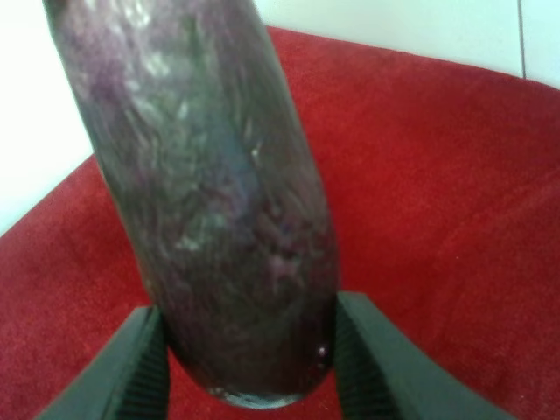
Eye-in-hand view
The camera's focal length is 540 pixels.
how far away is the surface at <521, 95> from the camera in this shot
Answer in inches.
16.3 in.
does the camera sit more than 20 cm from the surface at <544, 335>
Yes.
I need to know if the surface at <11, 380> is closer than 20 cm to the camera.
No.
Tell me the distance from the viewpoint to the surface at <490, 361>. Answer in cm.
30.0 cm.
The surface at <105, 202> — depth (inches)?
21.8 in.
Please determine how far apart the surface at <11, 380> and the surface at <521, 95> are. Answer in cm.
46.6 cm.
